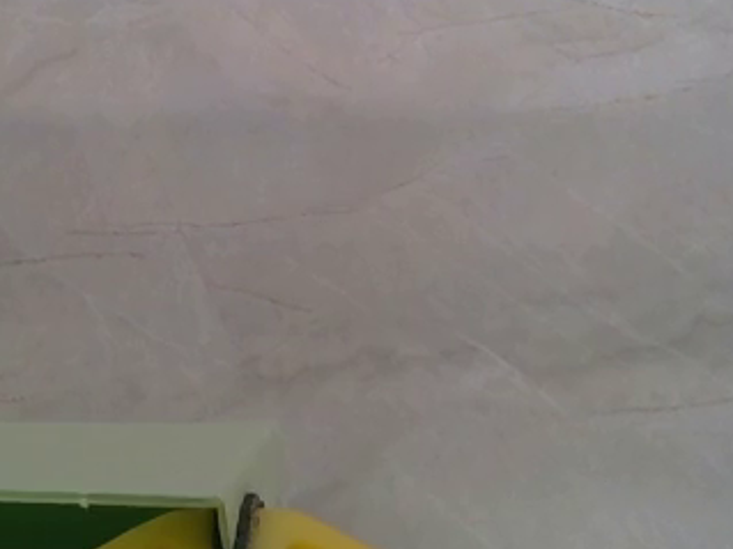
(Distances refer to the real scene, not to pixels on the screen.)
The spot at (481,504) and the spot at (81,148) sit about 13.6 centimeters from each other.
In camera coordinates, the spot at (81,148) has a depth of 23.7 centimeters.
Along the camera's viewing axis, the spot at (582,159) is 23.1 centimeters out.
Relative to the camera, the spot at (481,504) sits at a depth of 20.7 centimeters.
